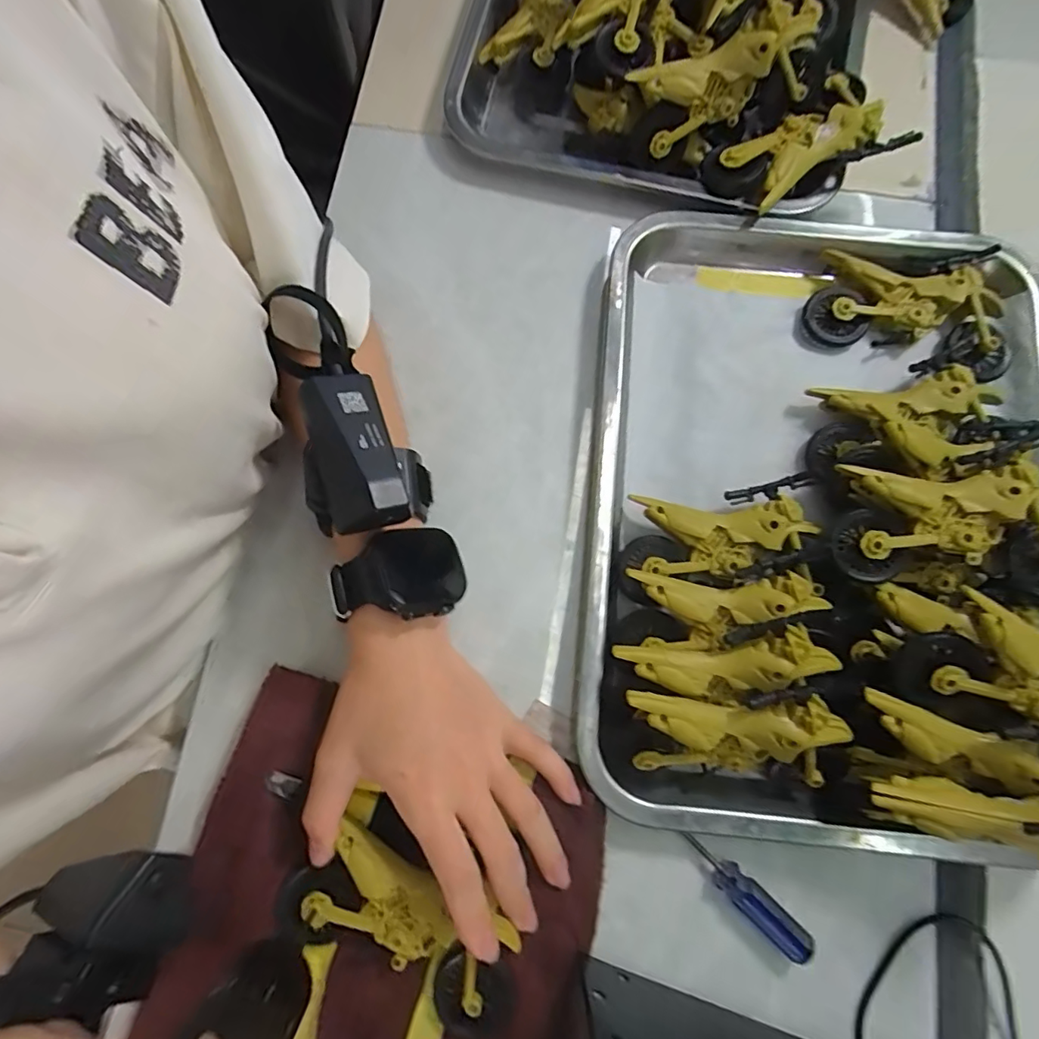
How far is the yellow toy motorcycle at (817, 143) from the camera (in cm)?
33.4
